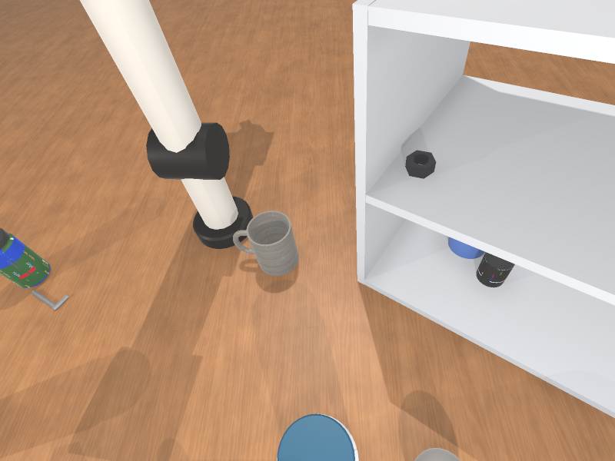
Q1. Need to know if the hex key seen at (49,301) is further from the camera than the spot at (432,23).
A1. Yes

Q2. Depth estimate for the mug seen at (269,233), please. I need it in inches. No need to be exact. Reply in plain English.
A2. Along the camera's viewing axis, the mug seen at (269,233) is 26 inches out.

Q3. Who's closer to the camera, the spot at (445,248) or the nut seen at (420,159)? Reply in plain English.
A3. Of the spot at (445,248) and the nut seen at (420,159), the camera is closer to the nut seen at (420,159).

